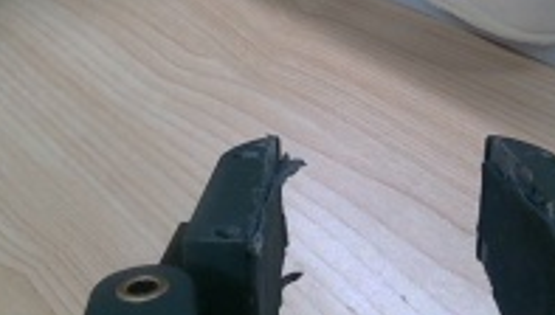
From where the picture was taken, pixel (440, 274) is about 198 millimeters away.
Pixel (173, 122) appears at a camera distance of 273 millimeters.
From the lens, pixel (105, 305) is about 70 millimeters away.
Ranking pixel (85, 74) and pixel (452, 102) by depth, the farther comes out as pixel (85, 74).
